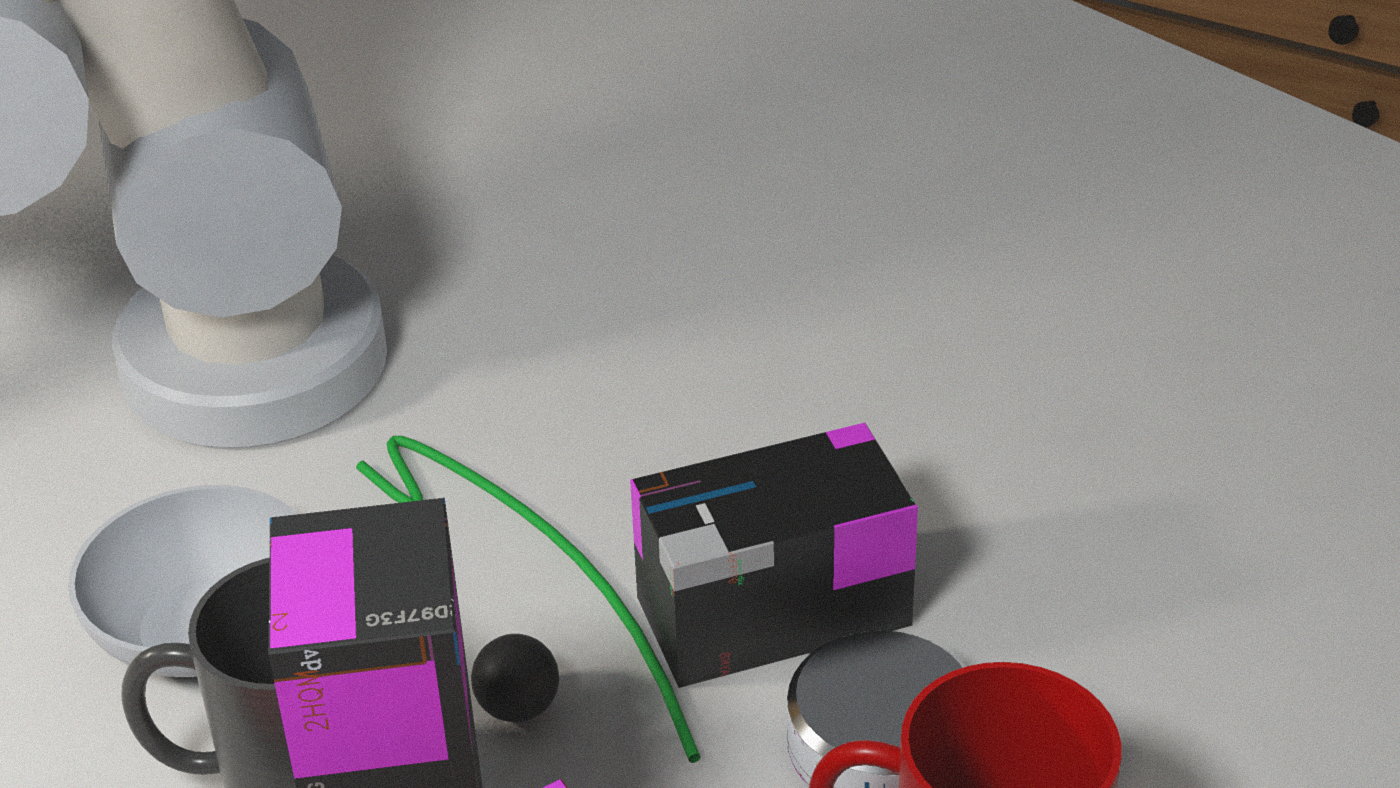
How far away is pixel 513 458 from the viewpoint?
1.17 meters

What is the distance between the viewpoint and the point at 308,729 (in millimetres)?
792

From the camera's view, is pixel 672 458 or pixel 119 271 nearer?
pixel 672 458

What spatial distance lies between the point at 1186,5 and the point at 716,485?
130.7cm

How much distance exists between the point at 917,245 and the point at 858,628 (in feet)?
1.06

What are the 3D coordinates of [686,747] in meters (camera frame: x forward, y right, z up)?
(1.003, -0.006, -0.157)

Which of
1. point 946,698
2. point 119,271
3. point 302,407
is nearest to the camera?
point 946,698

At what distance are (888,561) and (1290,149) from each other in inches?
19.29

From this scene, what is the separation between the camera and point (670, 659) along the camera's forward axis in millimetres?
1039

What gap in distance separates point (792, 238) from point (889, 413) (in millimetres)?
167

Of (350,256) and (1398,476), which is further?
(350,256)

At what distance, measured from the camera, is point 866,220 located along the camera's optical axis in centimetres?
132.3

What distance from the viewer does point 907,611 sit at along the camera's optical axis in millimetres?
1056

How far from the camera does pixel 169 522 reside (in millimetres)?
1093

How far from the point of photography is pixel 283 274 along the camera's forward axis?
1.13m

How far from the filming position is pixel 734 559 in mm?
997

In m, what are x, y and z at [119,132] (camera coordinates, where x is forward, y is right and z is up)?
(1.091, -0.281, 0.127)
